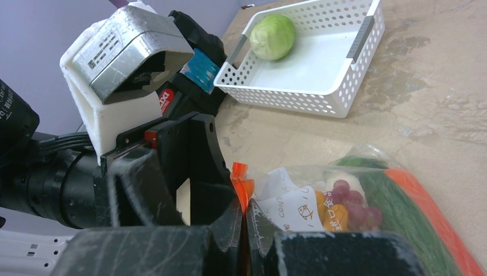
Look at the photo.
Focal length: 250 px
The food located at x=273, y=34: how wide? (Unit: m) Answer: roughly 0.097 m
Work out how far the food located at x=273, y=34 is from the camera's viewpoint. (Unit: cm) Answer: It's about 49.9 cm away.
